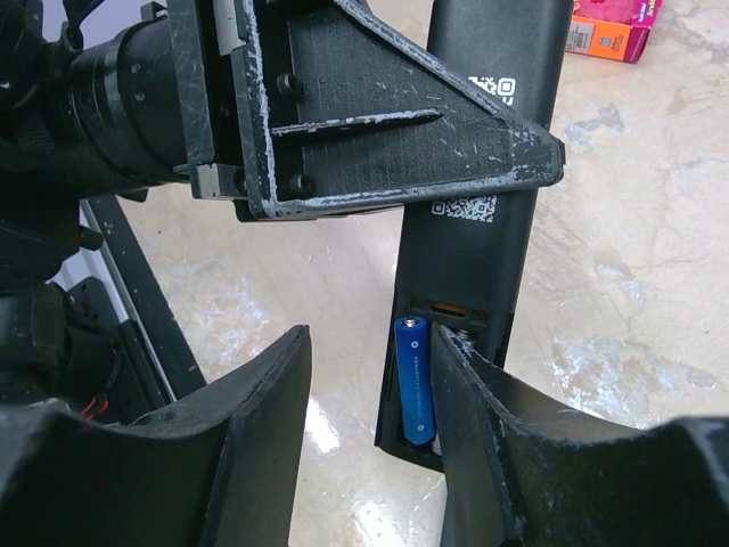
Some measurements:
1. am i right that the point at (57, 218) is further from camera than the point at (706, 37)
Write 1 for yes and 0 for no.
0
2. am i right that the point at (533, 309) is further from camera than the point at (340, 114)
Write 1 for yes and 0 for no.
1
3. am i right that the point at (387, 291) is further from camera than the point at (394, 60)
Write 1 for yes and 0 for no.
1
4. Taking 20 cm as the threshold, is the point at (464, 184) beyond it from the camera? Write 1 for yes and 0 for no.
0
